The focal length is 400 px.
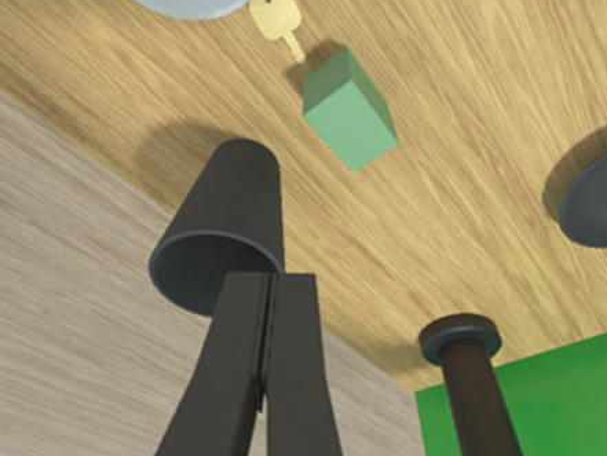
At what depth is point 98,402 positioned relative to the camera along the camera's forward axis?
83.99 inches

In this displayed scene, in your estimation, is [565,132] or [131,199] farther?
[131,199]

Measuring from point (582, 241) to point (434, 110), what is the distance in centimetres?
17.6

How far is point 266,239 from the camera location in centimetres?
22.3

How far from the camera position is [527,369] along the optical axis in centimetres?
52.0

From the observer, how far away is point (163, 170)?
0.323 metres

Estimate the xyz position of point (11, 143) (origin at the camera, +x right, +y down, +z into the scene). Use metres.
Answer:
(-0.773, -0.223, 1.065)

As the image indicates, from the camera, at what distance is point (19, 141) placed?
105.8cm

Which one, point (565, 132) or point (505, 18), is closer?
point (505, 18)

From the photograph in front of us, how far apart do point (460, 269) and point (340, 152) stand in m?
0.217

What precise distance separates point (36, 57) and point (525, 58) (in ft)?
1.047

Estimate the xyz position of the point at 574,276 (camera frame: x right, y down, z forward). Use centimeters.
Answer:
(27.0, 4.8, 39.3)

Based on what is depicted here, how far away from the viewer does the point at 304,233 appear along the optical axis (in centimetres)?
36.5

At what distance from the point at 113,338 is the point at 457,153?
1.751 meters

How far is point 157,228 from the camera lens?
1.255 metres

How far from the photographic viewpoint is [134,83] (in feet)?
0.900
